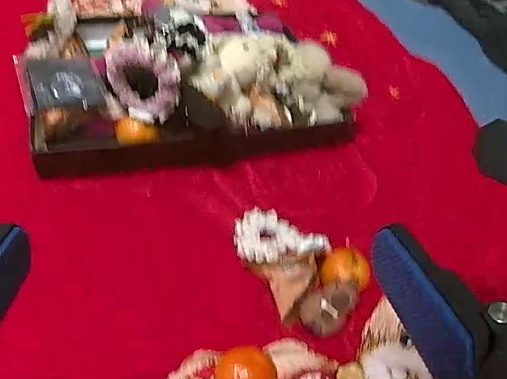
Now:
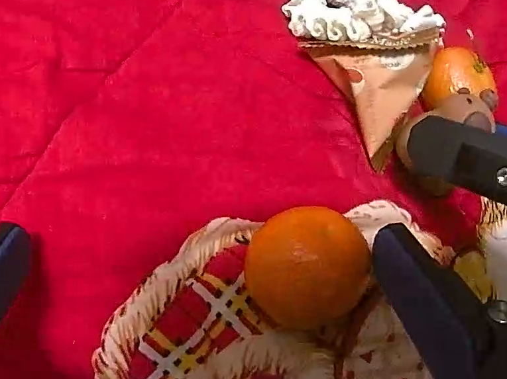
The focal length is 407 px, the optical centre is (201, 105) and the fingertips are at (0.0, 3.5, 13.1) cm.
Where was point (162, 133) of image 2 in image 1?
[168, 312]
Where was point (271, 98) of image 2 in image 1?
[225, 291]
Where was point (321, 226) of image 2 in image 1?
[246, 352]
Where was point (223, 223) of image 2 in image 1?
[201, 352]
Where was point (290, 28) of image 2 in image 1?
[237, 252]
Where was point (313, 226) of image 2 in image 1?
[243, 352]
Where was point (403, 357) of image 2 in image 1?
out of view
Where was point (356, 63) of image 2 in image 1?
[271, 272]
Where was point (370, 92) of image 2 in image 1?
[278, 286]
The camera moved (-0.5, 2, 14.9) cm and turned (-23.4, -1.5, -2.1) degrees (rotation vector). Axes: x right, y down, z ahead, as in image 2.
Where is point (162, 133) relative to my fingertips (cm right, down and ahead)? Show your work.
Same point in image 1: (168, 312)
Lens distortion: too large to triangulate
Depth ≈ 14.5 cm
Right of the camera = (x - centre x) * depth / focal length = (162 - 201) * 14.5 / 407 = -1.4 cm
Down from the camera = (y - centre y) * depth / focal length = (133 - 105) * 14.5 / 407 = 1.0 cm
From the fingertips = (right, down, depth) - fingertips = (-1.4, 1.0, 14.5) - (0.0, 3.5, 13.1) = (-1.4, -2.5, 1.4) cm
Between the fingers? no
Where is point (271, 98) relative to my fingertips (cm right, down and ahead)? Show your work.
Same point in image 1: (225, 291)
Lens distortion: large, but it mostly cancels out here
Without the rotation = (225, 291) rotated by (23.4, 1.5, 2.1) degrees = (230, 114)
Parallax in x = 230 - 271 = -41 px
Pixels from centre = 230 - 201 = 29 px
Depth = (focal length * move right - pixels from centre * move ahead) / parallax = (407 * (-0.5) - 29 * 14.9) / (-41) = (-203.5 - 432.1) / (-41) = -635.6 / (-41) = 15.5 cm
Right of the camera = (x - centre x) * depth / focal length = (271 - 201) * 15.5 / 407 = 2.7 cm
Down from the camera = (y - centre y) * depth / focal length = (98 - 105) * 15.5 / 407 = -0.3 cm
From the fingertips = (right, down, depth) - fingertips = (2.7, -0.3, 15.5) - (0.0, 3.5, 13.1) = (2.7, -3.8, 2.4) cm
Between the fingers? no
